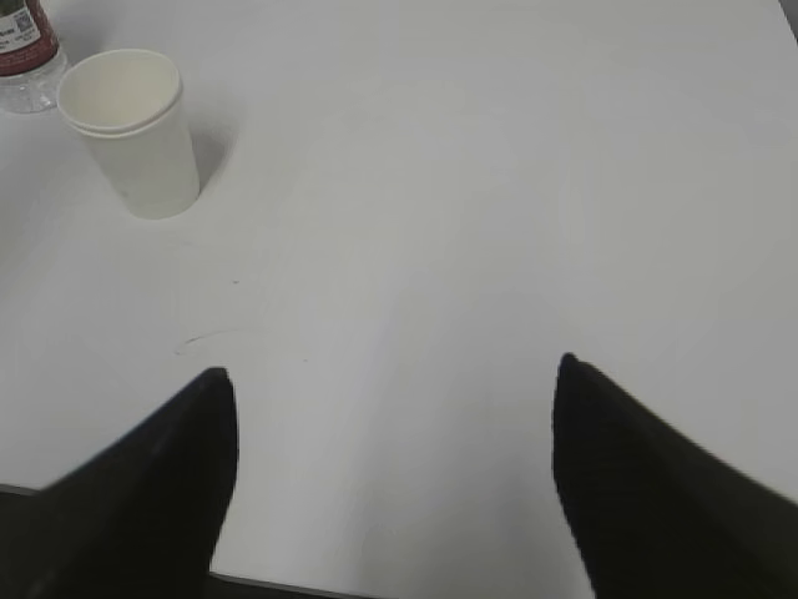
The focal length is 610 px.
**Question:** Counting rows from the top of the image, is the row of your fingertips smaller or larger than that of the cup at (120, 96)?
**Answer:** larger

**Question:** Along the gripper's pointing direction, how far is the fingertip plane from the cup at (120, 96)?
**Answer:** 30 cm

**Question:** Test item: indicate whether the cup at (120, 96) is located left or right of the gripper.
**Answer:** left

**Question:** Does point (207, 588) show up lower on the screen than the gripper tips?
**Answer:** yes

